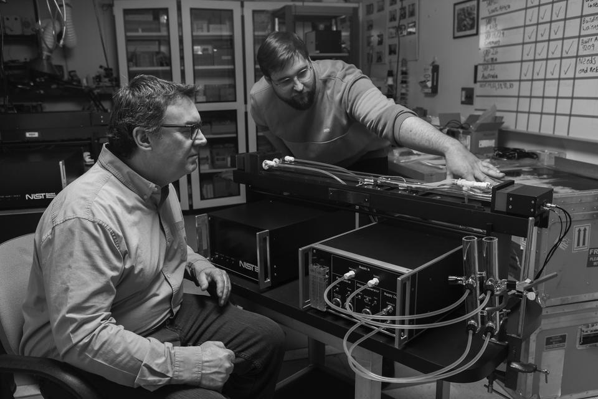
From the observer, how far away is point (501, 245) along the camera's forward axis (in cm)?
109

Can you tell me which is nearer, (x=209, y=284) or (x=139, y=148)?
(x=139, y=148)

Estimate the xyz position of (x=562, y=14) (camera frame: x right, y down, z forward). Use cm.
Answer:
(125, -88, 228)

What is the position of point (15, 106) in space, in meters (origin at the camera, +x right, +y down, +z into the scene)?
(-2.09, -0.68, 3.53)

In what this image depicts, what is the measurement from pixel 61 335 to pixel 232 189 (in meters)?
3.86

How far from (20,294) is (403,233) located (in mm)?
1013

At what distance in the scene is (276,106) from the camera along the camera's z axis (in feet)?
6.30

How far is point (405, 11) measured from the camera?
12.0ft

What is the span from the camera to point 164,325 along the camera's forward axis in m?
1.31

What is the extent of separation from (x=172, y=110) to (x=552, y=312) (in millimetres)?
1587

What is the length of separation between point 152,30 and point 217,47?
59 cm

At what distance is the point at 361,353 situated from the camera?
113cm

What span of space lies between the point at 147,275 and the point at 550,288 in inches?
58.0

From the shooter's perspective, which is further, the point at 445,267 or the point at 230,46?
the point at 230,46

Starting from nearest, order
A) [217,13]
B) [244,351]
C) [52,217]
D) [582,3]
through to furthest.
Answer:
[52,217] < [244,351] < [582,3] < [217,13]

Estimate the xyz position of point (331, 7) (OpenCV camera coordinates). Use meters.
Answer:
(0.27, -1.64, 4.07)

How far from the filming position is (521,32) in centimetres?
255

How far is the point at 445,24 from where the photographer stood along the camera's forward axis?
321 centimetres

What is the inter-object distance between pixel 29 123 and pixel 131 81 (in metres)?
1.47

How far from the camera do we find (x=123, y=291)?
1146mm

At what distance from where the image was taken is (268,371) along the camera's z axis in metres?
1.36

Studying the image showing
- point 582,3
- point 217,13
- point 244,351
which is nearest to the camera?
point 244,351

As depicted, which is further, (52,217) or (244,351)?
(244,351)
